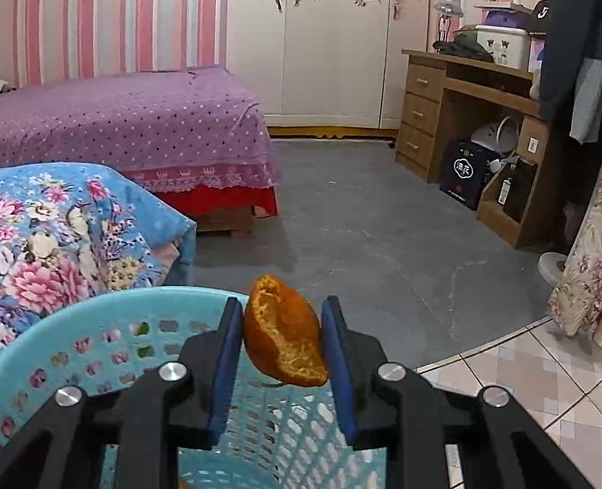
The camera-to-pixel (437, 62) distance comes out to 1.63 m.
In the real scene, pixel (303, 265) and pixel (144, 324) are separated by 0.93 m, point to point.
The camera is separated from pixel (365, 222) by 1.45 m.
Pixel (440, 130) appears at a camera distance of 1.76 m.
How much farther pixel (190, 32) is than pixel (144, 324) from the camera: 2.14 m.
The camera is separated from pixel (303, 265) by 1.16 m.
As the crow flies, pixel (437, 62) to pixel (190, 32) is 1.96 m.
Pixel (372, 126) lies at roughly 2.61 m from the camera.
